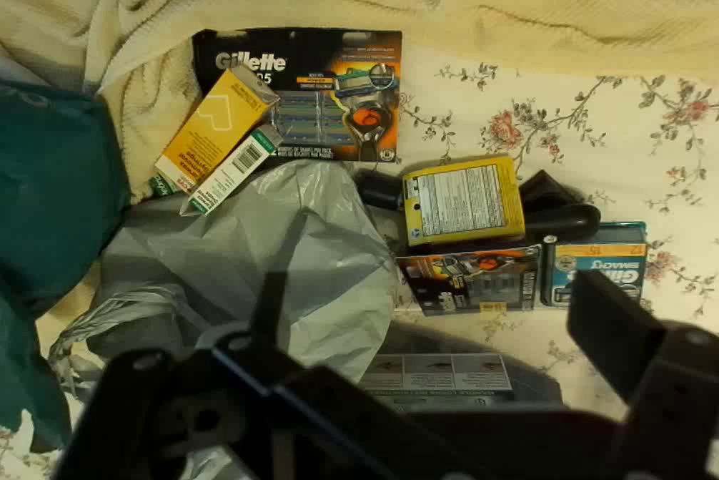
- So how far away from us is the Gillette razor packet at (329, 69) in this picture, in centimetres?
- The Gillette razor packet at (329, 69) lies at roughly 50 cm from the camera.
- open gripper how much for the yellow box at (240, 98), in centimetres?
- The width across the yellow box at (240, 98) works out to 5 cm.
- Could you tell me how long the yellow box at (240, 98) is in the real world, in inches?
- The estimate for the length of the yellow box at (240, 98) is 5 in.
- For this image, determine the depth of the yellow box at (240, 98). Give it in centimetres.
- The yellow box at (240, 98) sits 47 cm from the camera.
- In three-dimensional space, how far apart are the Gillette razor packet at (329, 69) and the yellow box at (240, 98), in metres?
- The Gillette razor packet at (329, 69) and the yellow box at (240, 98) are 0.09 m apart.
